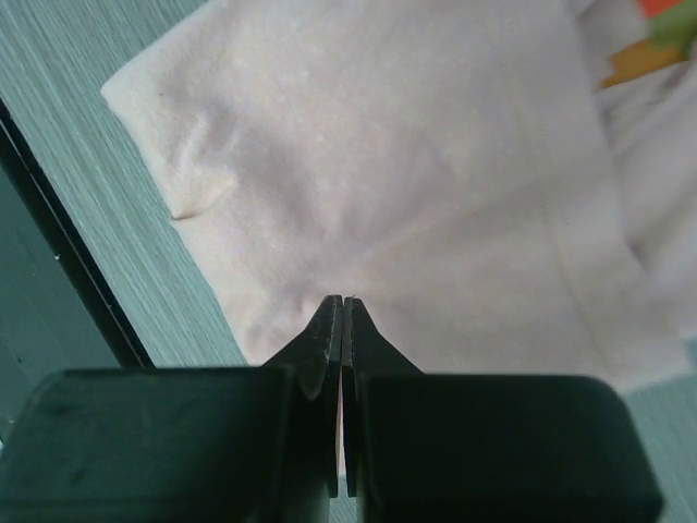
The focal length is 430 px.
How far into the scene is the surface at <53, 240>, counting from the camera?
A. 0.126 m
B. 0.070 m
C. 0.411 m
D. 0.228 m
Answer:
D
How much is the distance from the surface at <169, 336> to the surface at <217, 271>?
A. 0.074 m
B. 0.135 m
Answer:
A
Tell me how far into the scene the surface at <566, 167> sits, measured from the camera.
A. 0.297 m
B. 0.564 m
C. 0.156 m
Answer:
C
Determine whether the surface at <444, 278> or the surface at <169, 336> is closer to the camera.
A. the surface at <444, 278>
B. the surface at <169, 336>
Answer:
A
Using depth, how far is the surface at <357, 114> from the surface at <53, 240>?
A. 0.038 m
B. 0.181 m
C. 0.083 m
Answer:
B
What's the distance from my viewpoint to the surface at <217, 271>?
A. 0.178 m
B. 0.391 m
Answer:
A
